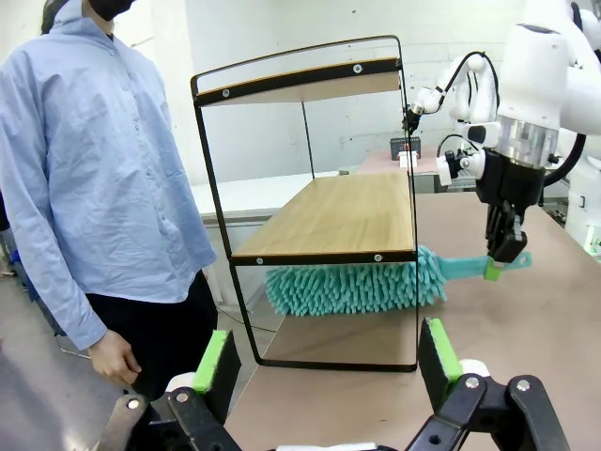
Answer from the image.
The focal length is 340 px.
Question: For my depth test, please say which of the spot at 75,227 and the spot at 577,295 is the farther object. Answer in a sentence.
Answer: Between the spot at 75,227 and the spot at 577,295, the more distant from the lens is the spot at 75,227.

Question: Can you tell how far the teal fluffy duster located at 352,282 is from the camera? Answer in a sentence.
Answer: The teal fluffy duster located at 352,282 is at a depth of 19.8 inches.

Question: Which is the closer of the two, the spot at 108,384 or the shelf located at 329,211? Answer in a sentence.
Answer: Comparing the spot at 108,384 and the shelf located at 329,211, the smaller distance from the camera belongs to the shelf located at 329,211.

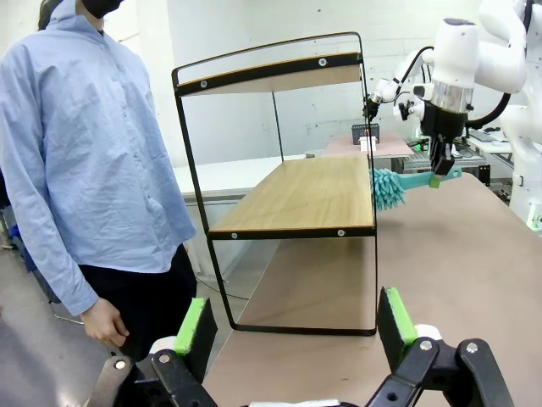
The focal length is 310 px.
Question: For my depth test, please say which of the duster located at 389,189 and the shelf located at 296,194 is the farther object. Answer in a sentence.
Answer: Between the duster located at 389,189 and the shelf located at 296,194, the more distant from the lens is the duster.

Question: Can you tell how far the spot at 427,86 is from the camera? Answer in a sentence.
Answer: The spot at 427,86 is at a depth of 20.0 inches.

Question: Which is the closer of the two, the spot at 275,177 or the spot at 239,367? Answer in a sentence.
Answer: Comparing the spot at 275,177 and the spot at 239,367, the smaller distance from the camera belongs to the spot at 239,367.

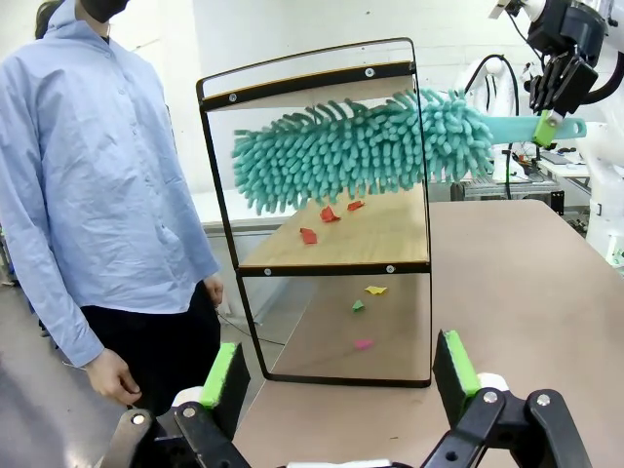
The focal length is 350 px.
Question: For my depth test, please say which of the spot at 501,256 and the shelf located at 390,235 is the farther object. Answer in a sentence.
Answer: Between the spot at 501,256 and the shelf located at 390,235, the more distant from the lens is the spot at 501,256.

Question: Can you tell how far the spot at 270,57 is from the camera? Answer in a sentence.
Answer: The spot at 270,57 is at a depth of 105.6 inches.

Question: Which is the closer of the two, the spot at 71,148 or the spot at 487,60? Answer in a sentence.
Answer: Comparing the spot at 71,148 and the spot at 487,60, the smaller distance from the camera belongs to the spot at 71,148.

